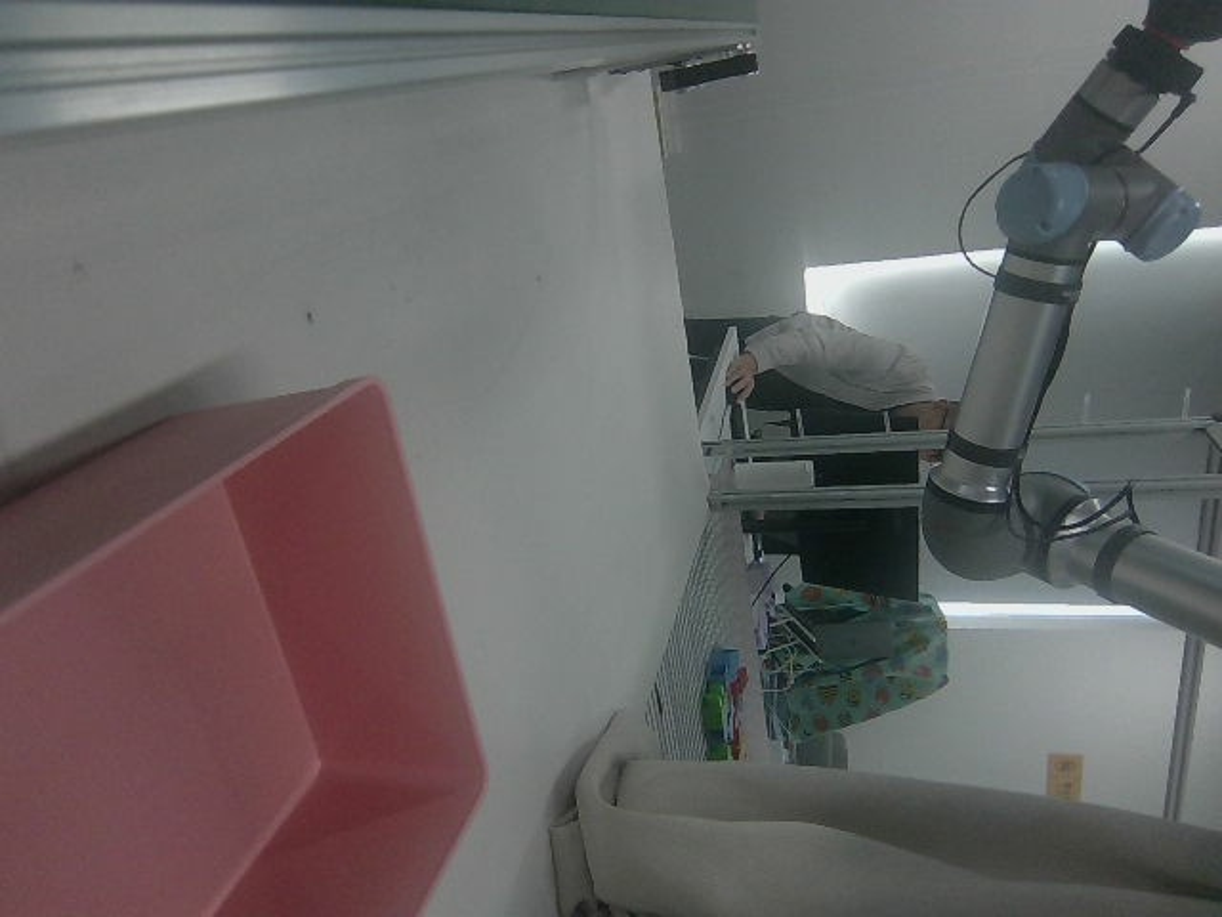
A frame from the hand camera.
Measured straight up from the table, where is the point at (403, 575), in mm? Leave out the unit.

88

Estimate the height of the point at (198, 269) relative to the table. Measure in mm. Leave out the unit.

0

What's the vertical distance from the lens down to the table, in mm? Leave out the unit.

319

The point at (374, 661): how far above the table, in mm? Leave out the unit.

57

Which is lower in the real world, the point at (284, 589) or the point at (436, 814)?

point at (284, 589)

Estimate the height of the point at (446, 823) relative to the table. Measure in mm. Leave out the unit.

91

